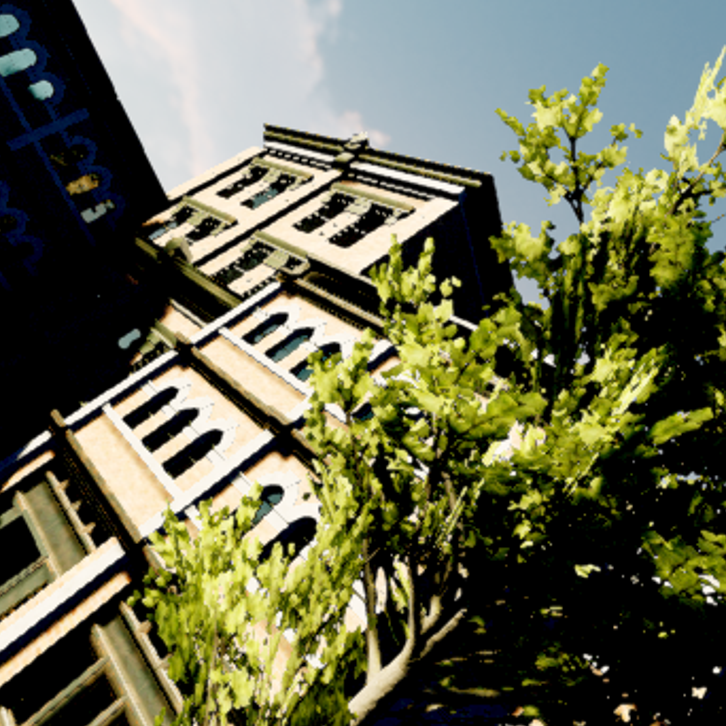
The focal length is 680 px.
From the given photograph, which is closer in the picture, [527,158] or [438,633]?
[438,633]

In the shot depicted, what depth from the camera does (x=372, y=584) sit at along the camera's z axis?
22.3ft

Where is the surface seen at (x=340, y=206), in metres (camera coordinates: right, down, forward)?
(-0.65, -4.83, 20.20)

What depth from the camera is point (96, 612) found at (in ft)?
34.7

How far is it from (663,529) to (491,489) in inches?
53.4

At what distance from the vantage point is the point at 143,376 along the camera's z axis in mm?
14469

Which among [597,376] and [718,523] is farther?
[718,523]

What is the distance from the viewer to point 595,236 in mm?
6847

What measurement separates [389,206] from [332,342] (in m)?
6.44

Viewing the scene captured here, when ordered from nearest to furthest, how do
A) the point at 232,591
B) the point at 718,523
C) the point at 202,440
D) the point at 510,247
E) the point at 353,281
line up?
the point at 232,591
the point at 718,523
the point at 510,247
the point at 202,440
the point at 353,281

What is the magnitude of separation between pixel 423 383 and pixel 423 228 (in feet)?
44.0

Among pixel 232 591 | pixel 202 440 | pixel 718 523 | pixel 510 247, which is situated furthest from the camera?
pixel 202 440

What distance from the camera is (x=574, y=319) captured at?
21.6 ft

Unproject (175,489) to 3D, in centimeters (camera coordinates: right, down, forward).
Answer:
(-309, 199, 1180)

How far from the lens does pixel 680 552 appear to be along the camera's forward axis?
4868 mm

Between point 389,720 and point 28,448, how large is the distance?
844 cm

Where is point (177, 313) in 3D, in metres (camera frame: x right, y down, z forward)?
(-4.81, -1.41, 17.81)

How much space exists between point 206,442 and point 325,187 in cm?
1090

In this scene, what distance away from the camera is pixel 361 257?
55.2ft

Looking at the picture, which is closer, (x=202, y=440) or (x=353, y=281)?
(x=202, y=440)

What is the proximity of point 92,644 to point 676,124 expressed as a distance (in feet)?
33.0

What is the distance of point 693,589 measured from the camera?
4993 millimetres

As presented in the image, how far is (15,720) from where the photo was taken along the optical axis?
9940mm
